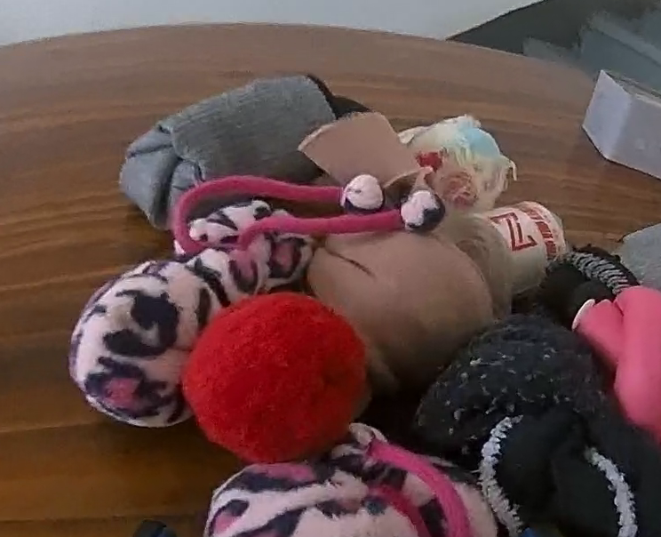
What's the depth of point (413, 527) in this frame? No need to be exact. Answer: About 0.10 m.
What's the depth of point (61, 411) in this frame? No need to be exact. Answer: About 0.15 m.
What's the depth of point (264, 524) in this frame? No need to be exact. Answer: About 0.09 m.
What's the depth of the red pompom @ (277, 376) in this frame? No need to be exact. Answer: About 0.11 m.
